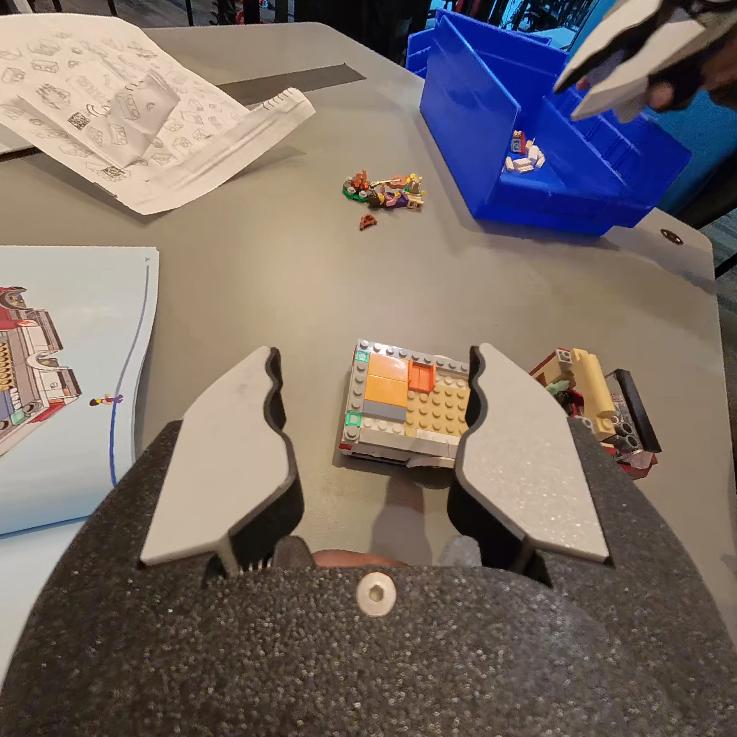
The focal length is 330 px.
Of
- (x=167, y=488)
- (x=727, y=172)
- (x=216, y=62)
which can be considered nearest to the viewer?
(x=167, y=488)

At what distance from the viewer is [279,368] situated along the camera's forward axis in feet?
0.403

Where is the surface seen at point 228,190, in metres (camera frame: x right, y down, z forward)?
(-0.119, -0.152, 0.287)

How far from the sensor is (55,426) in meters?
0.131

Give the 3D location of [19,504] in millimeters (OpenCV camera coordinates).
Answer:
(-126, 49, 123)

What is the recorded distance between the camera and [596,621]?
49 mm

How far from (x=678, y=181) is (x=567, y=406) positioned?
2.968 feet

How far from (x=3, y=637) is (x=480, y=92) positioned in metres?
0.477

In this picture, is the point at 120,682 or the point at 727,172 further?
the point at 727,172

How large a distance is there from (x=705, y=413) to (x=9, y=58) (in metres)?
0.619

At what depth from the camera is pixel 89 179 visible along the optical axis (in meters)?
0.239

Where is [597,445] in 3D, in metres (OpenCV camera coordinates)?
(0.056, 0.019, 0.078)

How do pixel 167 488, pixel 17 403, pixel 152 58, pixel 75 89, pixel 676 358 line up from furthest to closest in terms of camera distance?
pixel 152 58 > pixel 676 358 > pixel 75 89 > pixel 17 403 > pixel 167 488

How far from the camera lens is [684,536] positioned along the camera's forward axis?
0.205 metres

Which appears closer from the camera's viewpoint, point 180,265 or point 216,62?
point 180,265

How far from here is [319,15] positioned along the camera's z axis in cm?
184.4

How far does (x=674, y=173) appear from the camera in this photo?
34.0 cm

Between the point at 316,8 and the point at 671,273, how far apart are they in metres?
2.425

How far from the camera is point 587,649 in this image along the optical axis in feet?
0.142

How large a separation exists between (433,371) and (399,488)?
69mm

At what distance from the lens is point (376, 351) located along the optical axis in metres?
0.196

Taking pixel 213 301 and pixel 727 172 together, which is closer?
pixel 213 301

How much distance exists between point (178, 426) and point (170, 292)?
164 millimetres
